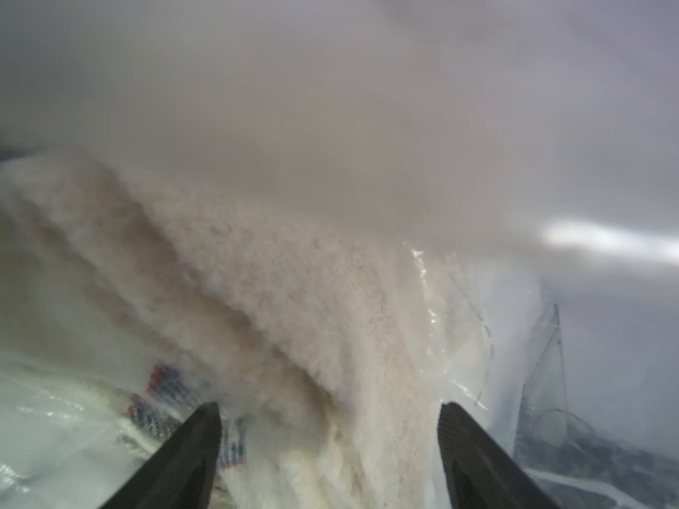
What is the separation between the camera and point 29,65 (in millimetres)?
116

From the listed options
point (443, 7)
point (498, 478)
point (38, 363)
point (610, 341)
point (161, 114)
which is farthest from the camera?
point (610, 341)

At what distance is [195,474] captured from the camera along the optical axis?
0.256ft

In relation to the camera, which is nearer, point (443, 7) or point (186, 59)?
point (186, 59)

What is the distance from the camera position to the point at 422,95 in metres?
0.287

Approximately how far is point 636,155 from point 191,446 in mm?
625

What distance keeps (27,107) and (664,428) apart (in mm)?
877

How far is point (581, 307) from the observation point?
569mm

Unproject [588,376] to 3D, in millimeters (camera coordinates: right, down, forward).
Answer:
(484, 221, 592)

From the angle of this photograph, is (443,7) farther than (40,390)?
Yes

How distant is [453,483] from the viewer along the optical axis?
8.9 cm

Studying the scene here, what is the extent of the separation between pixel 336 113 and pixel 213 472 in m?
0.207

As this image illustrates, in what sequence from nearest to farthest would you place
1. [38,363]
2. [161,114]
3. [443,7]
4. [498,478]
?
[498,478], [38,363], [161,114], [443,7]

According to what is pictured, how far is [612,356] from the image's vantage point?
1.822ft

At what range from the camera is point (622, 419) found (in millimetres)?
572

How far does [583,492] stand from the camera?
1.087ft

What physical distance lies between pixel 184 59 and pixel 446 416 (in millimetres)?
189

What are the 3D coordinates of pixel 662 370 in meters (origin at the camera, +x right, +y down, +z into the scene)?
(0.540, 0.181, 0.510)

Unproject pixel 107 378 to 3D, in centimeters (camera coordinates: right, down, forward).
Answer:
(-10.3, 5.1, 13.2)

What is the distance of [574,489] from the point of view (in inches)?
13.16

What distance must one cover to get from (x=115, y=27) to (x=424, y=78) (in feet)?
0.816

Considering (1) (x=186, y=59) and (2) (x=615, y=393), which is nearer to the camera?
(1) (x=186, y=59)

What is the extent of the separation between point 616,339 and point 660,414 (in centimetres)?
13.7
